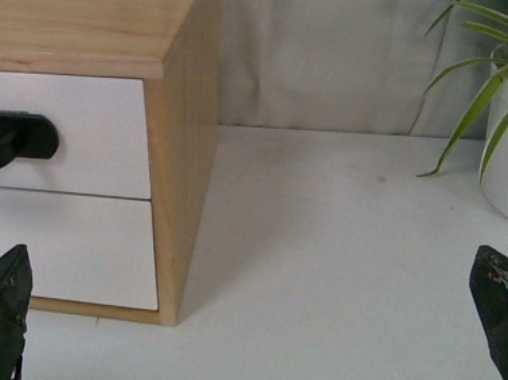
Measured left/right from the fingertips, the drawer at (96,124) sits 66 mm left.
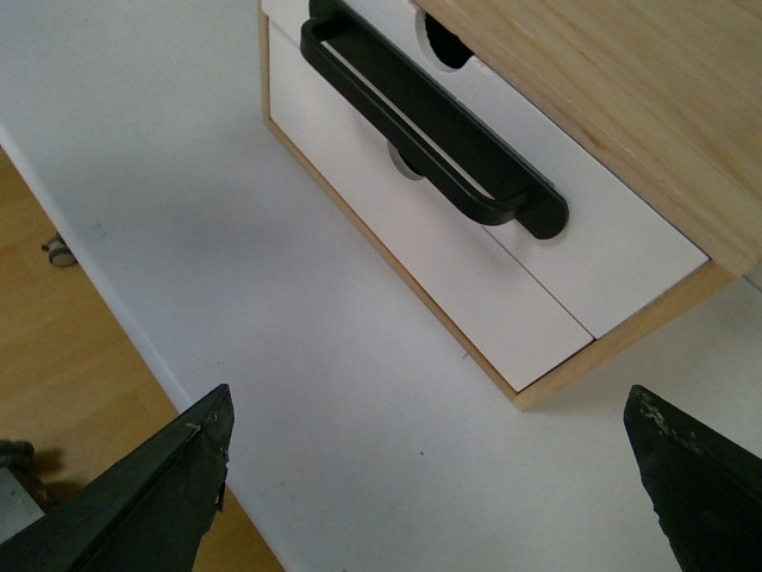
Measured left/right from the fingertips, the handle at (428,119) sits 16 mm right.
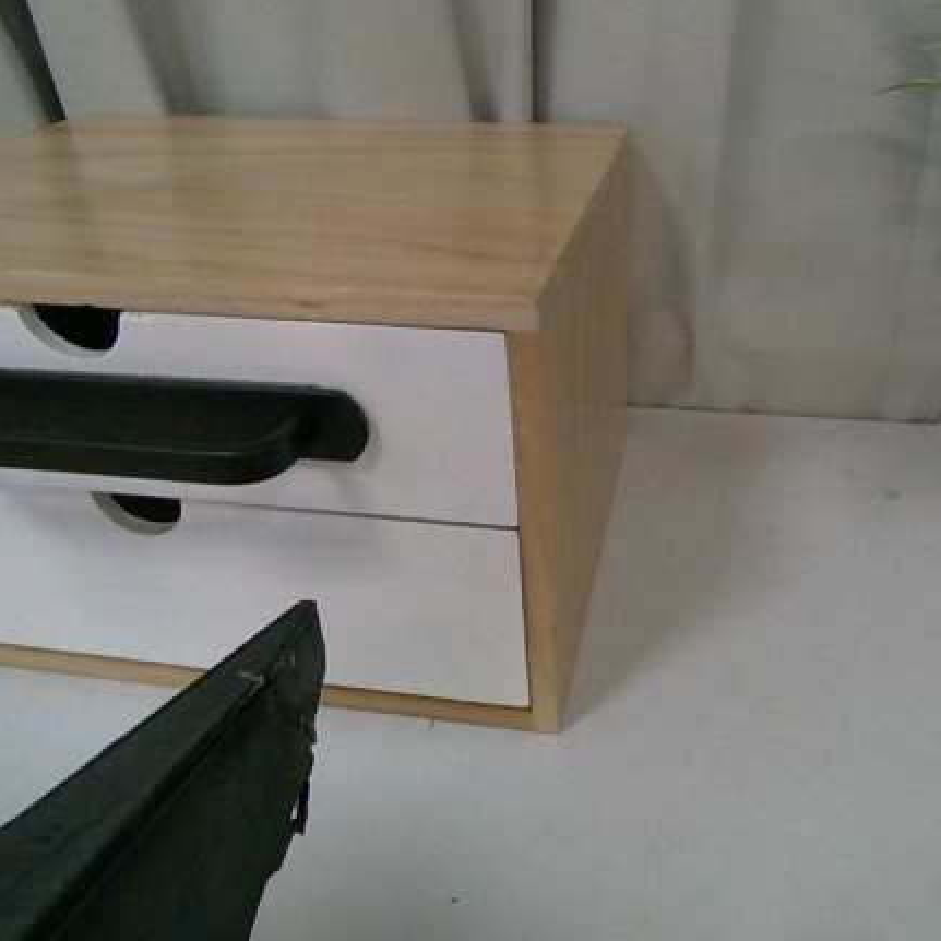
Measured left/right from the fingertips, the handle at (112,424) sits 180 mm left.
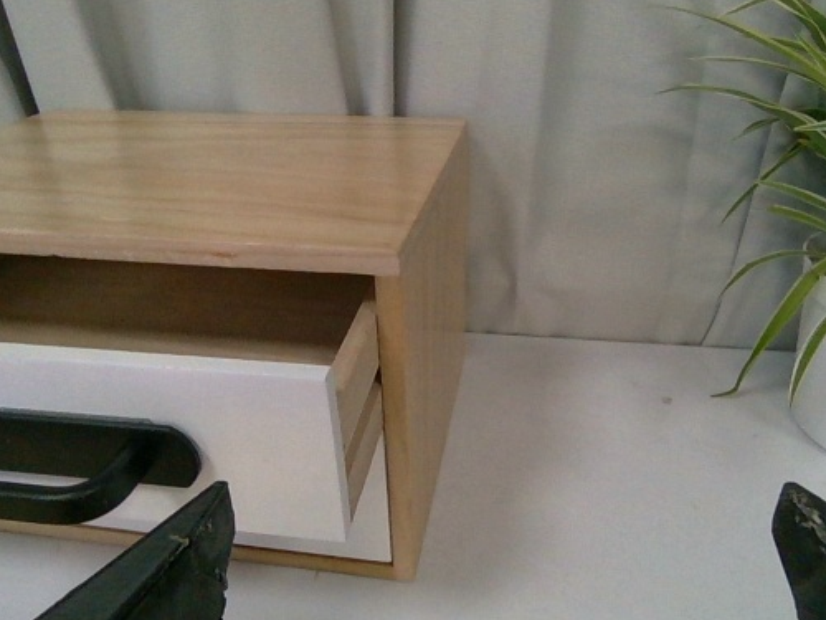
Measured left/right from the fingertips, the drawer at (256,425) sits 73 mm left.
